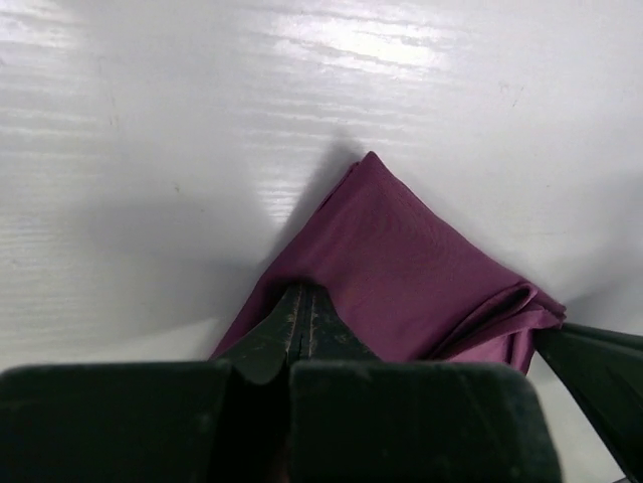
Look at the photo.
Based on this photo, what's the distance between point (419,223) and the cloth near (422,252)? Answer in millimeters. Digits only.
14

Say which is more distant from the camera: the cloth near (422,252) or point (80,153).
cloth near (422,252)

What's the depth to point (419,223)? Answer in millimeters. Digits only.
159

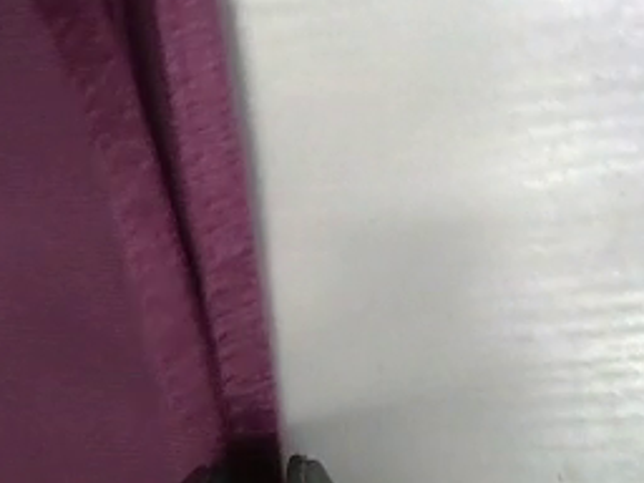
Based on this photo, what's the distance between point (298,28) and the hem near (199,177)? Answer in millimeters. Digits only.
24

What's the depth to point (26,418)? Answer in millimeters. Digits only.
154

